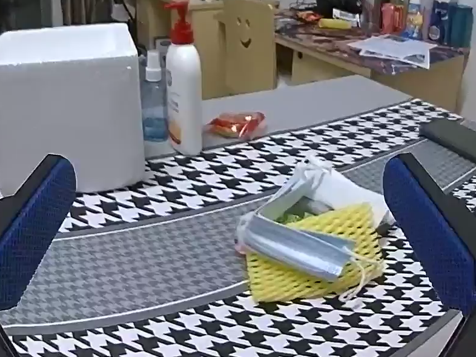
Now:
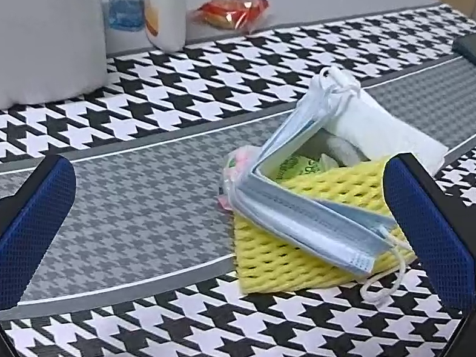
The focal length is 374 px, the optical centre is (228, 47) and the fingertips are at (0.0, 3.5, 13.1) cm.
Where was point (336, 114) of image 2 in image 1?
[313, 186]
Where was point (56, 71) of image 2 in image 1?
[108, 167]
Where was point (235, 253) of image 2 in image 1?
[249, 277]
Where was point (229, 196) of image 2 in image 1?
[241, 241]
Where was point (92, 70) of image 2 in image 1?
[135, 168]
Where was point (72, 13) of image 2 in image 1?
[123, 126]
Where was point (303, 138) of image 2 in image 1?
[289, 201]
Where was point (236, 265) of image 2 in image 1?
[249, 283]
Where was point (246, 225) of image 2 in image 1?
[254, 258]
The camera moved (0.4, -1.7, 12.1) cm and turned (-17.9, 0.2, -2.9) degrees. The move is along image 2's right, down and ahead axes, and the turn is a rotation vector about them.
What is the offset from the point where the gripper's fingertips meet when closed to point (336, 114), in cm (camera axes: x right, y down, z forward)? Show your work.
Match in image 1: (313, 186)
Lens distortion: too large to triangulate
Estimated depth ≈ 24.5 cm
Right of the camera ≈ 7.4 cm
Down from the camera ≈ 4.6 cm
From the fingertips = (right, down, depth) − fingertips = (7.4, 4.6, 24.5) − (0.0, 3.5, 13.1) = (7.4, 1.1, 11.4) cm
Is that point where the fingertips would close? no
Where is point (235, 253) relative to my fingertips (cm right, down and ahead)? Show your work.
Match in image 1: (249, 277)
Lens distortion: too large to triangulate
Estimated depth ≈ 18.3 cm
Right of the camera ≈ 0.4 cm
Down from the camera ≈ 11.3 cm
From the fingertips = (right, down, depth) − fingertips = (0.4, 11.3, 18.3) − (0.0, 3.5, 13.1) = (0.4, 7.8, 5.2) cm
Is that point where the fingertips would close? no
